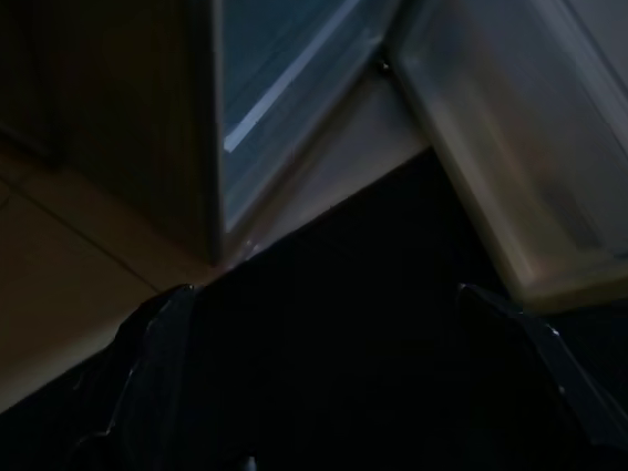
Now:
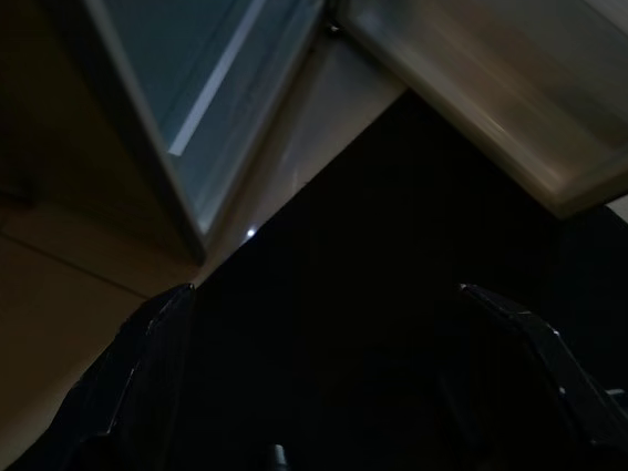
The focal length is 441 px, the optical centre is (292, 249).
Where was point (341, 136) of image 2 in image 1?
[372, 169]
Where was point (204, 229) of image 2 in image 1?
[226, 231]
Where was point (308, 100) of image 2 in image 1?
[347, 127]
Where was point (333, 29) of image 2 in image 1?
[384, 66]
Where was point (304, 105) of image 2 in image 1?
[342, 132]
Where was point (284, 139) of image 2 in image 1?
[316, 159]
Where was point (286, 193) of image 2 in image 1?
[308, 212]
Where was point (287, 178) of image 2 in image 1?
[312, 198]
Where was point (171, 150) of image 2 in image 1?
[225, 145]
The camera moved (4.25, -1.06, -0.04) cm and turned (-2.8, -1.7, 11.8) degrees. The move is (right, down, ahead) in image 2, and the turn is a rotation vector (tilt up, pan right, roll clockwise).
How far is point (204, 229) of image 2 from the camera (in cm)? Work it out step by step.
Same point in image 1: (226, 231)
Lens distortion: small
With the camera's turn undone = (226, 231) rotated by (2.8, 1.7, -11.8) degrees = (235, 222)
Shift in x = 235 - 204 = 31 px
Pixels from centre = 235 - 292 = -57 px
Depth = (focal length * move right - pixels from centre * move ahead) / shift = (441 * 4.25 - (-57) * (-0.04)) / 31 = (1874.25 - 2.28) / 31 = 1871.97 / 31 = 60.4 cm
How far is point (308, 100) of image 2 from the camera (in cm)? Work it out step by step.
Same point in image 1: (347, 127)
Lens distortion: small
With the camera's turn undone = (347, 127) rotated by (2.8, 1.7, -11.8) degrees = (332, 93)
Shift in x = 332 - 308 = 24 px
Pixels from centre = 332 - 292 = 40 px
Depth = (focal length * move right - pixels from centre * move ahead) / shift = (441 * 4.25 - 40 * (-0.04)) / 24 = (1874.25 - (-1.6)) / 24 = 1875.85 / 24 = 78.2 cm
